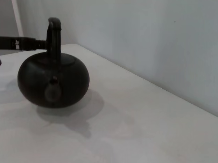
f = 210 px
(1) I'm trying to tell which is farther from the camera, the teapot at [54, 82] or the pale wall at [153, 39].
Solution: pale wall
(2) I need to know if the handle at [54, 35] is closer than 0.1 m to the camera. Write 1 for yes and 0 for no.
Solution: 0
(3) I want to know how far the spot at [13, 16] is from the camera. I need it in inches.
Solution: 46.2
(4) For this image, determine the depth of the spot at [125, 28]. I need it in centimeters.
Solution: 55.8
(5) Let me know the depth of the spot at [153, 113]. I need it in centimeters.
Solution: 42.3
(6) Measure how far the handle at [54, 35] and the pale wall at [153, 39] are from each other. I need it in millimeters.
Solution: 240
